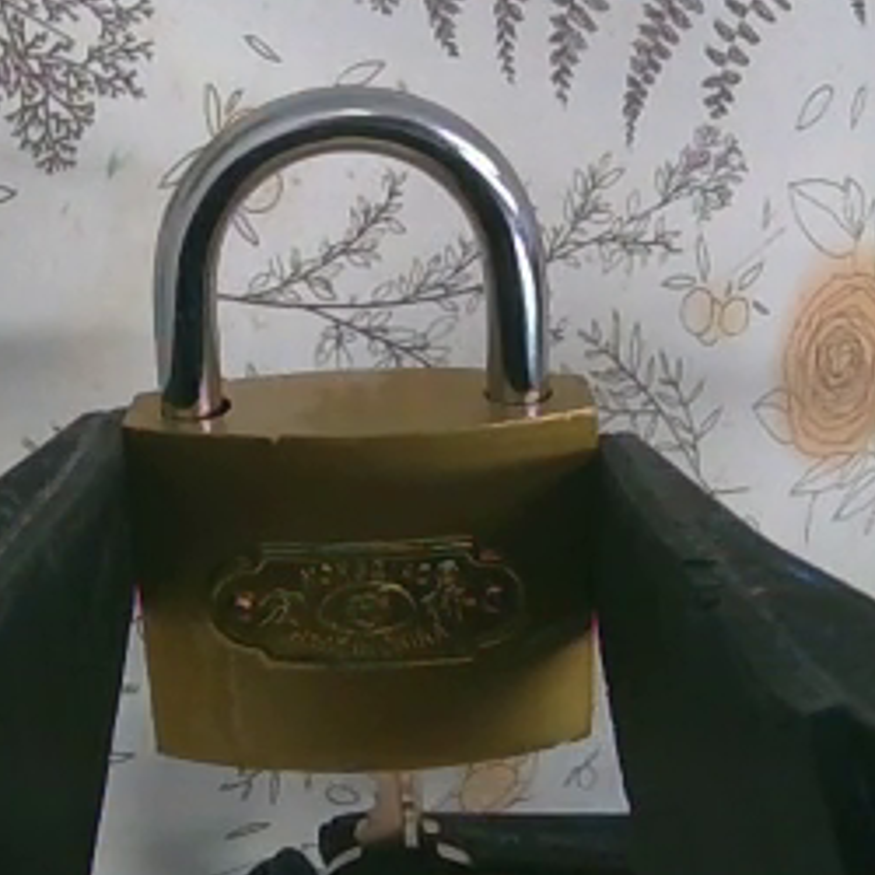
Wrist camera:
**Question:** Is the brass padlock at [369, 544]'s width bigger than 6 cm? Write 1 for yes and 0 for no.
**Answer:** 0

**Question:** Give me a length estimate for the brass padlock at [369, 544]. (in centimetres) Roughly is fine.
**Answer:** approx. 7 cm

